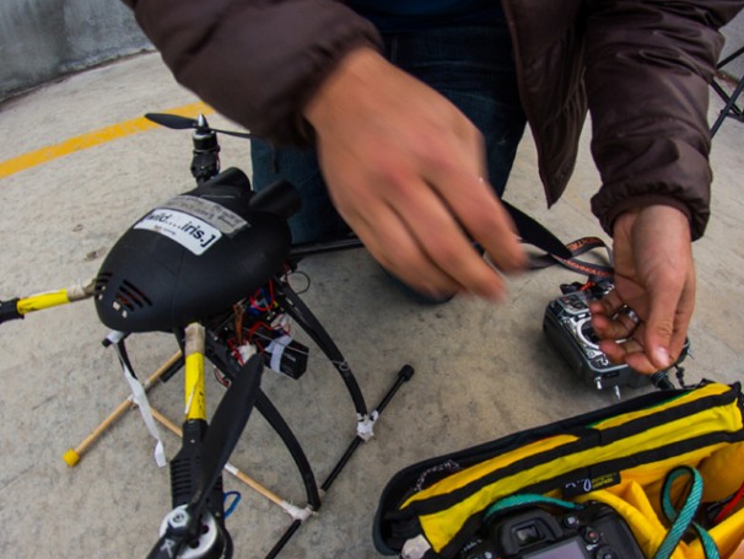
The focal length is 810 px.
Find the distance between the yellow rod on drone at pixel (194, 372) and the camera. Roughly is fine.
about 595 mm
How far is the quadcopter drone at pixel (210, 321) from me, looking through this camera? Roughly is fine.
about 650 mm
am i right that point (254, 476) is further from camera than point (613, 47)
yes
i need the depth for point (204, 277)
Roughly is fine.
about 609 mm
